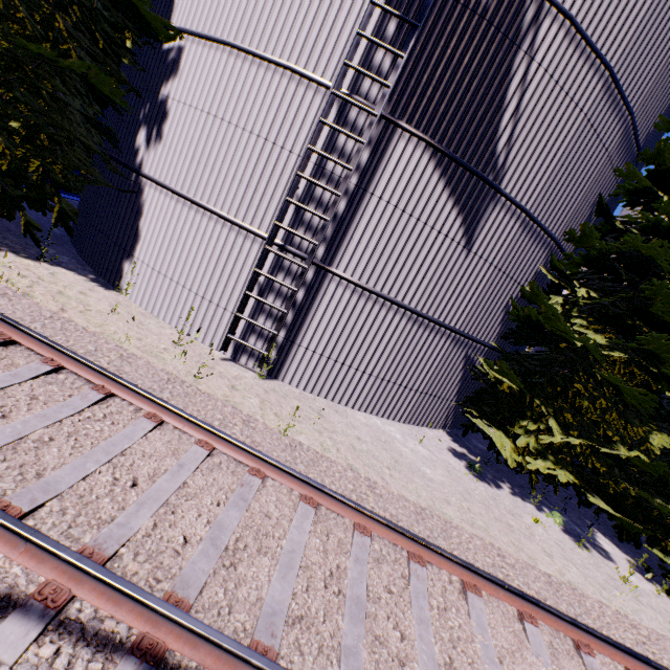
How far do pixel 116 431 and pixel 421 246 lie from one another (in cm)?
633

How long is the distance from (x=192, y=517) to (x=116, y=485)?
825mm

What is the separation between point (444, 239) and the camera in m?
7.29

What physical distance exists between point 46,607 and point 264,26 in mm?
8940

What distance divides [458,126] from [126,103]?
6.93 metres

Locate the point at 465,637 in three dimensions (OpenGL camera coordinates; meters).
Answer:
(1.41, -3.26, -3.62)

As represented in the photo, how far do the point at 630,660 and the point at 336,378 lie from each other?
607 centimetres

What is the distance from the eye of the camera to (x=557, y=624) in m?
4.29

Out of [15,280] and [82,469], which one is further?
[15,280]

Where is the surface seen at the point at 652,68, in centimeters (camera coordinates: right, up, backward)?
(709, 595, -748)

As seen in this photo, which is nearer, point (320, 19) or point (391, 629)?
point (391, 629)

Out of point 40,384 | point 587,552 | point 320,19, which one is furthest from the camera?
point 587,552

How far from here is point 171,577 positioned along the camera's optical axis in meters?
2.83

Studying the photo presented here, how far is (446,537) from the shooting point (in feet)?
16.7

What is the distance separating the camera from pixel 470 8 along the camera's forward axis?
6.10m

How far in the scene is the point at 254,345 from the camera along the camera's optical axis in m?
7.57

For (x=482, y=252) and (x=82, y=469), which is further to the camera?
(x=482, y=252)

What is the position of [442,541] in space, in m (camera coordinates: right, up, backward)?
(1.57, -3.02, -4.89)

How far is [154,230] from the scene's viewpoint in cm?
770

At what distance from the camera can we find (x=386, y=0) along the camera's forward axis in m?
6.08

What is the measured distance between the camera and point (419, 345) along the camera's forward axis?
812 centimetres

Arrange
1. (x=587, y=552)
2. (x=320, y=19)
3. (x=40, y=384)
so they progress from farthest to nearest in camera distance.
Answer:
(x=587, y=552)
(x=320, y=19)
(x=40, y=384)

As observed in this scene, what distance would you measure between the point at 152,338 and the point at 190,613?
5344mm
